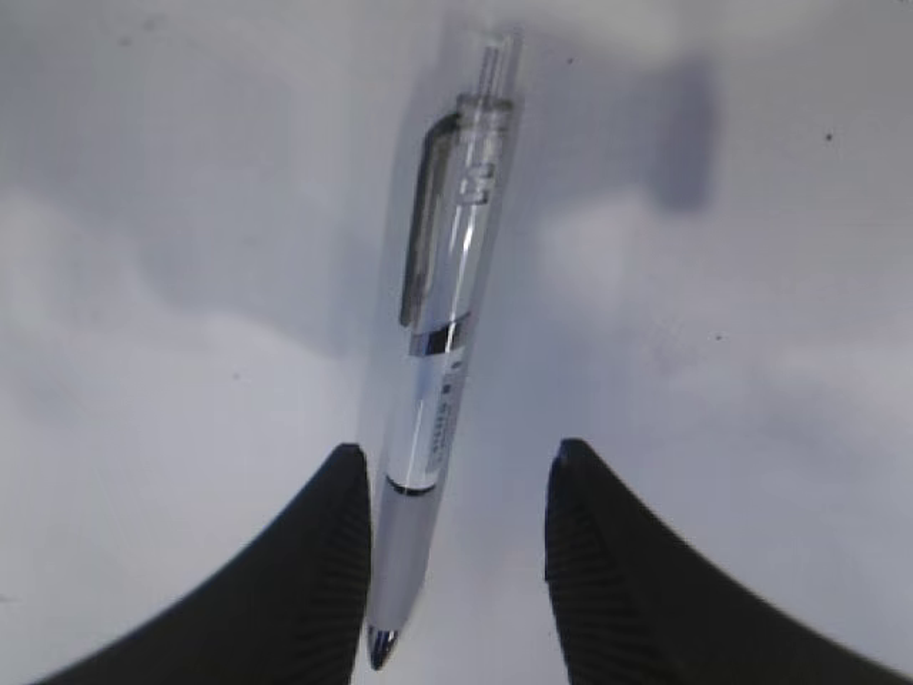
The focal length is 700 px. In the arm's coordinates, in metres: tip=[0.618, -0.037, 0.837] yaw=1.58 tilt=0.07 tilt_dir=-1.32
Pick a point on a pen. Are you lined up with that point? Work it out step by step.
Pen: at (451, 239)
Going straight down, the gripper lands at: (458, 376)
Error right in the picture ≈ -0.002 m
Error up in the picture ≈ 0.029 m
Picture right, in the arm's axes = (cos(yaw), sin(yaw)) = (cos(1.58), sin(1.58)) = (-0.009, 1.000)
Picture up, in the arm's axes = (-sin(yaw), cos(yaw)) = (-1.000, -0.009)
Move = error right * picture right + error up * picture up = -0.002 * (-0.009, 1.000) + 0.029 * (-1.000, -0.009) = (-0.029, -0.002) m
Target = tip + move = (0.618, -0.037) + (-0.029, -0.002) = (0.589, -0.039) m
Length of the move = sqrt((-0.029)^2 + (-0.002)^2) = 0.029 m
Lined up (within 0.02 m)? 0.029 >= 0.02, so no
